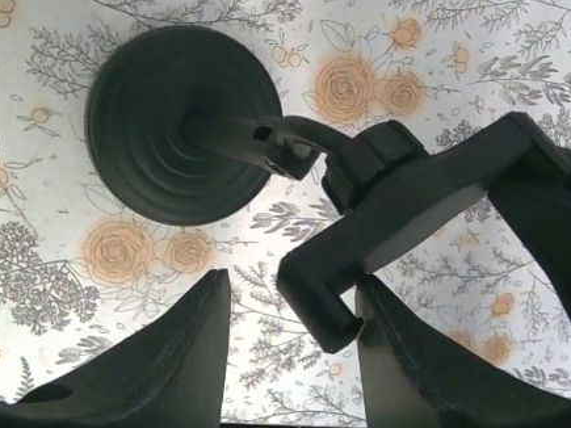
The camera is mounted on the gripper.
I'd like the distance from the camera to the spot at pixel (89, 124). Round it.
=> 31 centimeters
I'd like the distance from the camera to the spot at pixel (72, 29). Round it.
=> 31 centimeters
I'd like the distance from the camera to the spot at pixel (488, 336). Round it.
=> 44 centimeters
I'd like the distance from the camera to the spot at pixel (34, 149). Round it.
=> 31 centimeters
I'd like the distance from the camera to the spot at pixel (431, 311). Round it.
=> 42 centimeters
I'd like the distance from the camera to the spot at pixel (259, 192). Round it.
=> 35 centimeters
